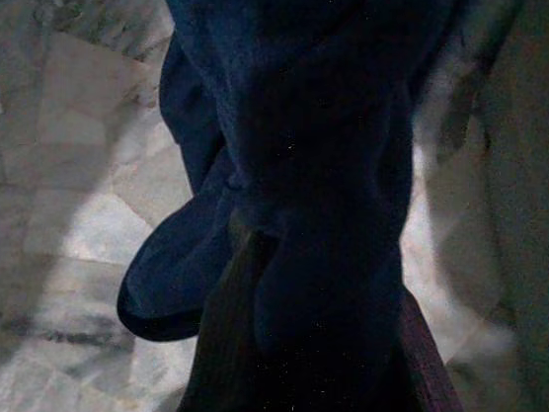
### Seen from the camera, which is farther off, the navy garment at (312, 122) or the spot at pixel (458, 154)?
spot at pixel (458, 154)

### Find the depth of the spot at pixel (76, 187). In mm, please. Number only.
844

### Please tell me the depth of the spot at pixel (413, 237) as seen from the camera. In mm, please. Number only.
797

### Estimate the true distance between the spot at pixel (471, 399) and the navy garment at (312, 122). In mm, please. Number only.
777

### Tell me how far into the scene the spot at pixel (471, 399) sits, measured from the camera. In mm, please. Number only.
680

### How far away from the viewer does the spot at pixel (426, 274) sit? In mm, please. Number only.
764

